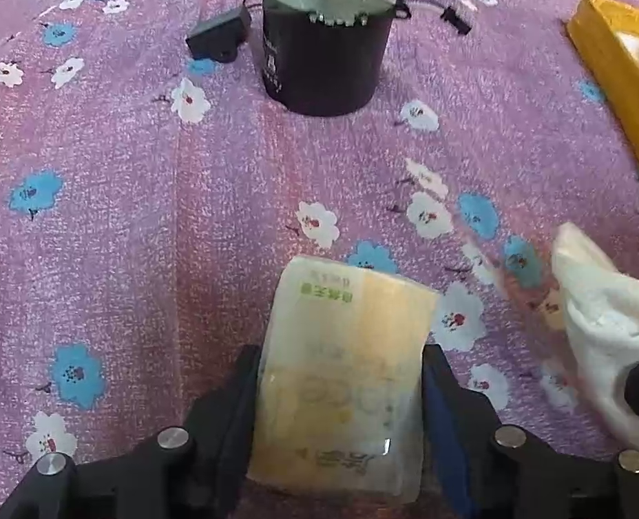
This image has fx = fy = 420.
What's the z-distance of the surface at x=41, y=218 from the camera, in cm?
The surface at x=41, y=218 sits about 15.2 cm away.
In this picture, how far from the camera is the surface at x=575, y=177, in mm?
The depth is 188 mm.
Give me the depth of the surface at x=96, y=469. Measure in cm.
That's 7.1 cm.
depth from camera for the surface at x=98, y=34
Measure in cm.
Somewhere near 20.9 cm.
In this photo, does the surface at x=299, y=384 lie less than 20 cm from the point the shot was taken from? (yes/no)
yes
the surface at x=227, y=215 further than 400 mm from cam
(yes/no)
no
